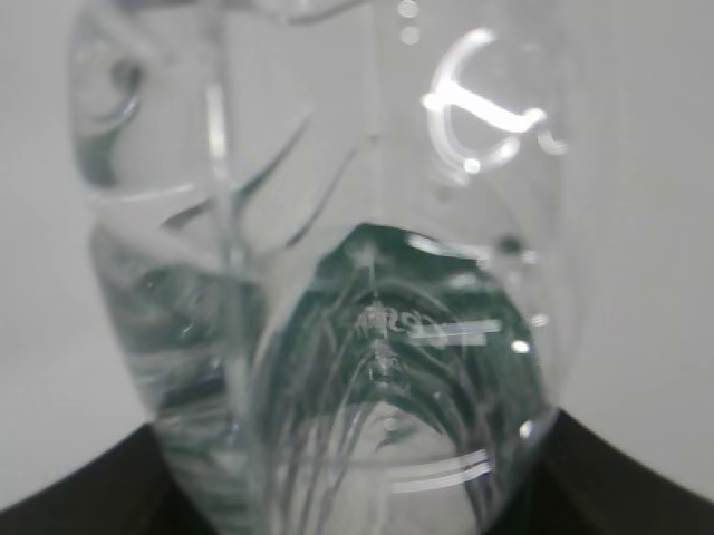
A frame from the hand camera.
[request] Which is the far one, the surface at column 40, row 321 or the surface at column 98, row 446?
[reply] The surface at column 98, row 446.
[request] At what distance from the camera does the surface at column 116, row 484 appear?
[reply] Approximately 2.7 inches.
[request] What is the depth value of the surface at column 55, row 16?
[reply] Around 9.4 inches.
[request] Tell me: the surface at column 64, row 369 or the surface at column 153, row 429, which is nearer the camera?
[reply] The surface at column 153, row 429 is closer to the camera.
